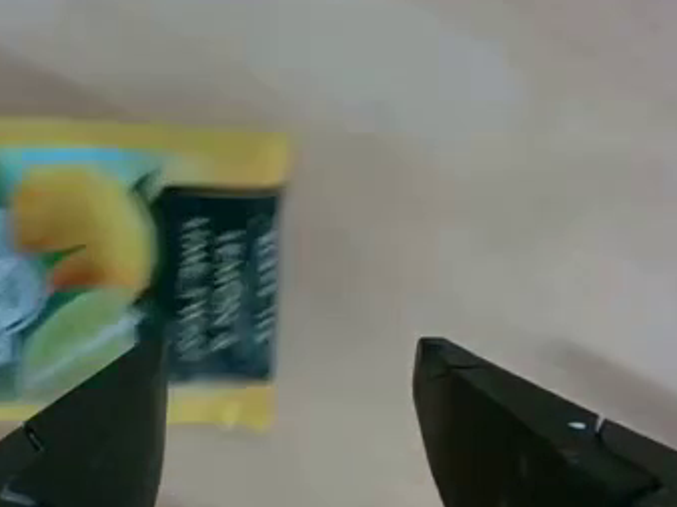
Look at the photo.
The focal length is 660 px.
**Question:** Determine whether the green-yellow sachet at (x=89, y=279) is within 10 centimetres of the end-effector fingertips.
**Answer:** yep

